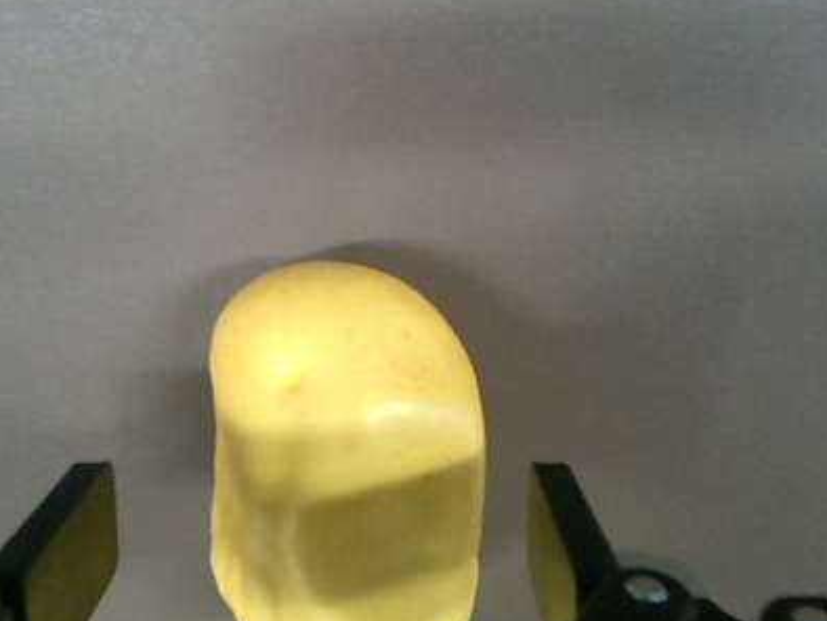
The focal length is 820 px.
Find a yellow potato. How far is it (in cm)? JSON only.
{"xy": [349, 512], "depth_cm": 15.5}
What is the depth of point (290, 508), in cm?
15.4
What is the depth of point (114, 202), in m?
0.183
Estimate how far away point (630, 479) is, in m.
0.202
